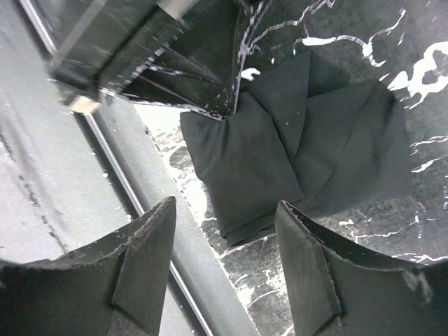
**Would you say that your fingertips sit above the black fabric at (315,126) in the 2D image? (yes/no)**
No.

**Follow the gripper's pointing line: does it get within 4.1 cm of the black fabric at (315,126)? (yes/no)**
no

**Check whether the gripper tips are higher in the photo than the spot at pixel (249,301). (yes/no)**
Yes.

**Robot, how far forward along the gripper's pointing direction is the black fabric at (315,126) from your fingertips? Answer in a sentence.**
The fingertips would draw level with the black fabric at (315,126) after a forward move of 5.3 cm.

